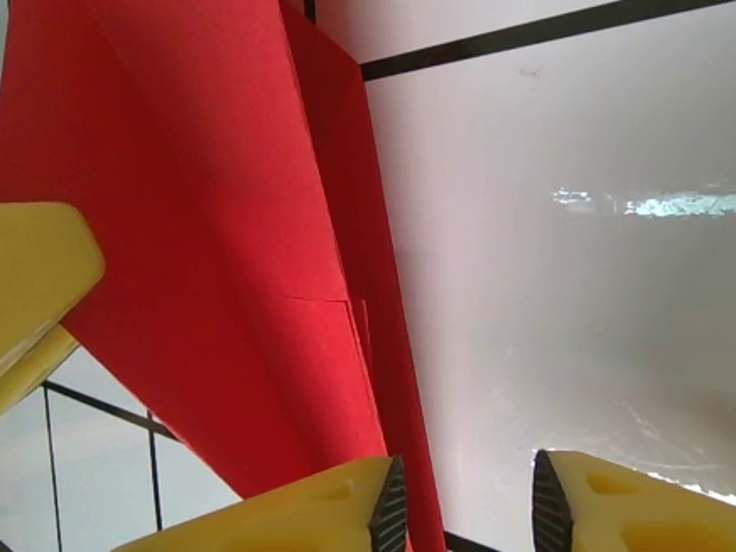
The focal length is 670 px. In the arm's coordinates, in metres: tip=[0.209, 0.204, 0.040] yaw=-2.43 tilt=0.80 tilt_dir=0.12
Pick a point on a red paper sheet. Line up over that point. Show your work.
Red paper sheet: pixel (213, 243)
Going straight down, the gripper lands at: (585, 429)
Gap right in the picture ≈ -0.085 m
Gap up in the picture ≈ 0.032 m
Picture right, in the arm's axes = (cos(yaw), sin(yaw)) = (cos(-2.43), sin(-2.43)) = (-0.757, -0.653)
Picture up, in the arm's axes = (-sin(yaw), cos(yaw)) = (0.653, -0.757)
Move = gap right × picture right + gap up × picture up = -0.085 × (-0.757, -0.653) + 0.032 × (0.653, -0.757) = (0.085, 0.031) m
Goal = tip + move = (0.209, 0.204) + (0.085, 0.031) = (0.294, 0.235) m
Distance to move = √(0.085² + 0.031²) = 0.090 m
Lined up already (within 0.02 m)? 0.090 ≥ 0.02, so no
